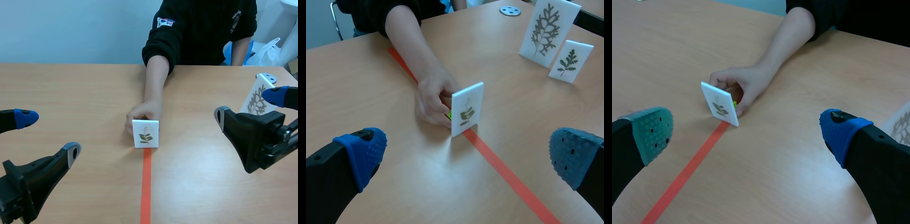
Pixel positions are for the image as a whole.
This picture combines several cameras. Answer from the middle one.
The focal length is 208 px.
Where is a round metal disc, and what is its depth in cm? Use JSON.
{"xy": [510, 11], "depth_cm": 73.1}
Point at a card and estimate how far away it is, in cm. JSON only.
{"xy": [467, 109], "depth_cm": 34.2}
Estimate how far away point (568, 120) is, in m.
0.414
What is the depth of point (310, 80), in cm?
45.5
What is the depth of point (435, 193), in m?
0.309
